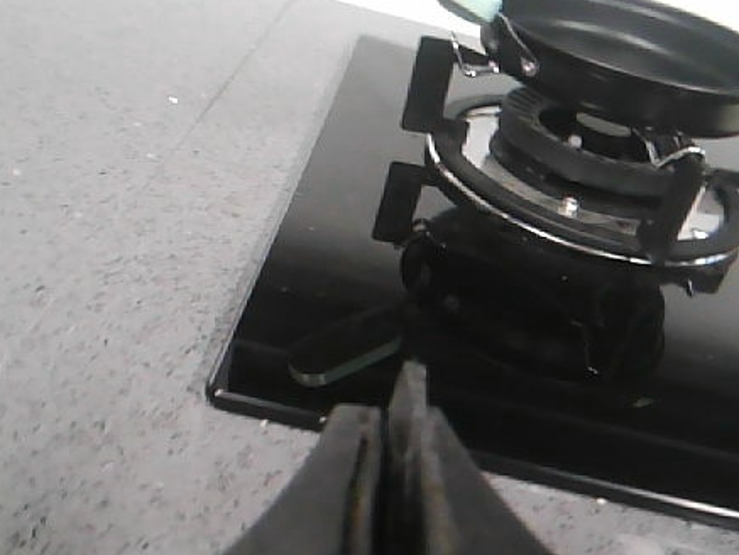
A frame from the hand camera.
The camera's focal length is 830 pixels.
<question>depth from camera for pixel (x=531, y=305)
(1) 342 millimetres (2) 735 millimetres</question>
<answer>(1) 342 millimetres</answer>
<question>depth from camera for pixel (x=2, y=70)
(1) 923 millimetres (2) 4210 millimetres (3) 1971 millimetres (4) 432 millimetres</question>
<answer>(4) 432 millimetres</answer>
<question>depth from camera for pixel (x=574, y=58)
(1) 549 millimetres (2) 353 millimetres</question>
<answer>(2) 353 millimetres</answer>
<question>depth from camera for pixel (x=39, y=484)
(1) 907 millimetres (2) 565 millimetres (3) 219 millimetres (4) 352 millimetres</question>
<answer>(3) 219 millimetres</answer>
<question>depth from camera for pixel (x=528, y=144)
(1) 226 millimetres (2) 415 millimetres (3) 761 millimetres</question>
<answer>(2) 415 millimetres</answer>
<question>depth from camera for pixel (x=279, y=371)
(1) 273 millimetres (2) 96 millimetres (3) 162 millimetres (4) 57 millimetres</question>
<answer>(1) 273 millimetres</answer>
<question>Camera distance of pixel (x=61, y=224)?
(1) 324 millimetres (2) 570 millimetres</question>
<answer>(1) 324 millimetres</answer>
